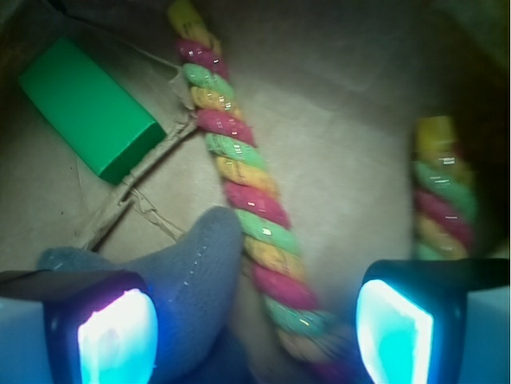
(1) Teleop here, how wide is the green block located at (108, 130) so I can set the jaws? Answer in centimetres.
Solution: Looks like 2.9 cm.
